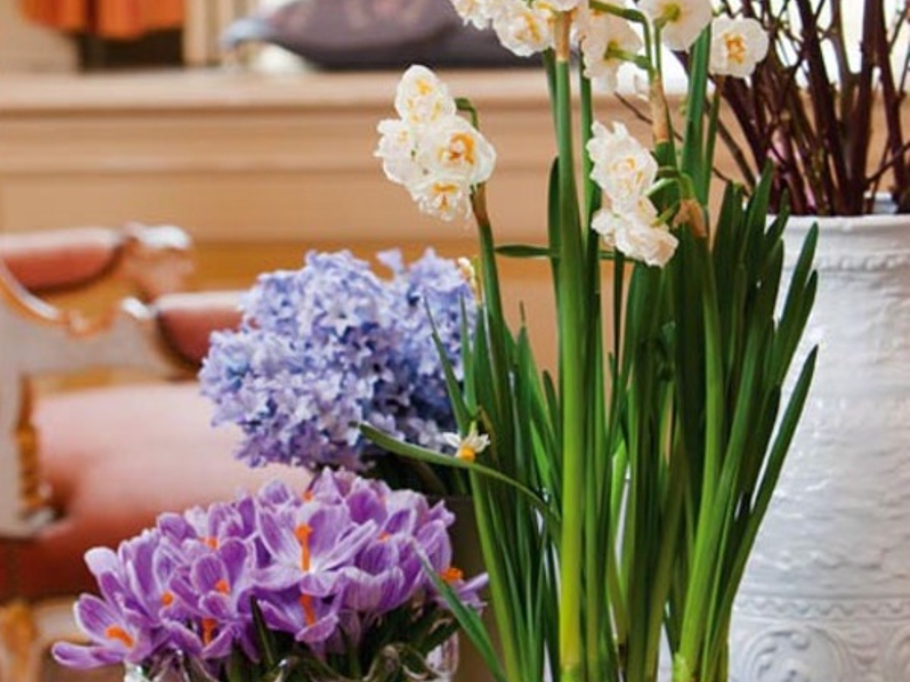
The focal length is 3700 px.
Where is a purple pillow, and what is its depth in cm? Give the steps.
Location: (376, 28)
Opposite edges: (231, 25), (533, 64)
Size in pixels = sqrt((533 - 231)^2 + (64 - 25)^2) = 305 px
True size ≈ 39.2 cm
Distance = focal length * true size / size in pixels = 3700 * 39.2 / 305 = 475.5 cm
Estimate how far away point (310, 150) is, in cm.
482.5
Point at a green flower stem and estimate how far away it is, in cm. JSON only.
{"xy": [567, 373], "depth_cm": 213.3}
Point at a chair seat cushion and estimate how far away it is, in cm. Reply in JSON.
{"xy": [85, 487], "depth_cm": 373.9}
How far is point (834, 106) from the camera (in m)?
2.351
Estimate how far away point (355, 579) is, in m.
2.167
